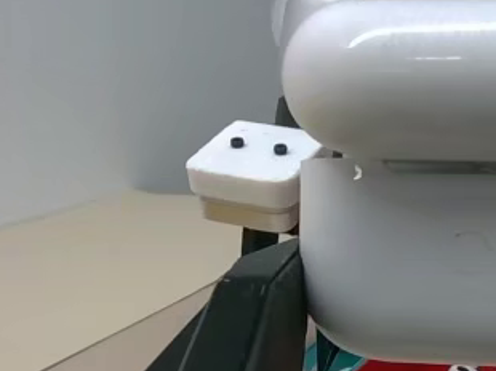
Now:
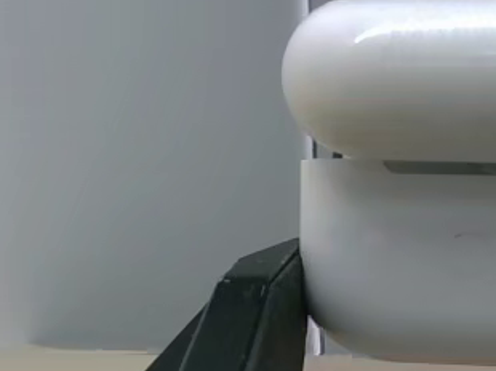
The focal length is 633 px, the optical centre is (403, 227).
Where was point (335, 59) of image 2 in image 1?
moved
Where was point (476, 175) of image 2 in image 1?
moved
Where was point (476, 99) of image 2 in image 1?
moved
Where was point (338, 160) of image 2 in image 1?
on the gripper
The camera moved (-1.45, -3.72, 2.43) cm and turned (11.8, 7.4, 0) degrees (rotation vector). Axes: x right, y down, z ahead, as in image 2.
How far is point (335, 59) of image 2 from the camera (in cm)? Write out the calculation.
In image 1: it moved, so can't triangulate
Depth: about 7.6 cm
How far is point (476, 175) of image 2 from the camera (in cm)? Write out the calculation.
In image 1: it moved, so can't triangulate
Depth: about 8.8 cm
